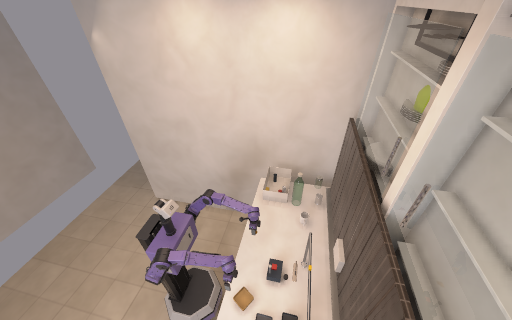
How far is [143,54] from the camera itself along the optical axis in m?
1.978

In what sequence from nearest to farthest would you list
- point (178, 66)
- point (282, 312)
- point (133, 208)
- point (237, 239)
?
point (282, 312), point (178, 66), point (237, 239), point (133, 208)

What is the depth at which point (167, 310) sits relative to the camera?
6.430 ft

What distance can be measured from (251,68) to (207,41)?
1.394 ft

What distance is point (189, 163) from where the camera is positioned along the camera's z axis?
2706 mm

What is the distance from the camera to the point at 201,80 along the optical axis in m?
2.003

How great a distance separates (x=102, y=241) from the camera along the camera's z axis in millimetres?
2728

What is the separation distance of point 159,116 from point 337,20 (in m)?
1.931

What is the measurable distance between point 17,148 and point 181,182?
7.060 ft

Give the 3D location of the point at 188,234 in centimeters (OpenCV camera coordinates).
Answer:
(-48.5, 53.5, 152.6)

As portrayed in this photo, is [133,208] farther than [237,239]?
Yes

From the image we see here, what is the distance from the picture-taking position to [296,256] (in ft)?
5.223

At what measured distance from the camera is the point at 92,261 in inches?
99.22

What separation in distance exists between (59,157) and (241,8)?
357.5 centimetres

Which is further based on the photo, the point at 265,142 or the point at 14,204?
the point at 14,204

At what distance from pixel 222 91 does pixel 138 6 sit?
3.048 ft

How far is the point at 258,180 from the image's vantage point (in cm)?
261.5

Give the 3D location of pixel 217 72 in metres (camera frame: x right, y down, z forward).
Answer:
(-0.349, -0.793, 1.924)

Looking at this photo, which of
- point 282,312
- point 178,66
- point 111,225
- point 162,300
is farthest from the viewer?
point 111,225

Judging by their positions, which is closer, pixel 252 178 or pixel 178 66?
pixel 178 66

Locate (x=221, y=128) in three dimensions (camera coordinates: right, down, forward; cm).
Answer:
(-37.0, -33.8, 227.8)

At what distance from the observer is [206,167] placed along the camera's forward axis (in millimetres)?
2681

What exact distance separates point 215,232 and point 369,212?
7.270 ft
